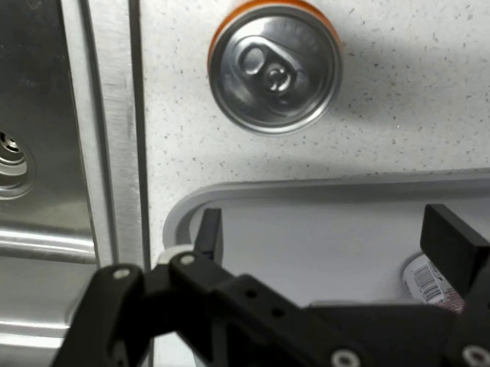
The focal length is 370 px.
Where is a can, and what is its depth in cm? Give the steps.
Position in the image: (275, 51)
Opposite edges: (207, 67), (342, 67)
Size in the image = 342 - 207 = 135 px
True size ≈ 5.4 cm
Distance from the camera = focal length * true size / size in the image = 370 * 5.4 / 135 = 14.8 cm
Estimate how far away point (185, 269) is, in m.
0.108
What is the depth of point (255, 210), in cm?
31.4
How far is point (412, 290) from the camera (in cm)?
32.1
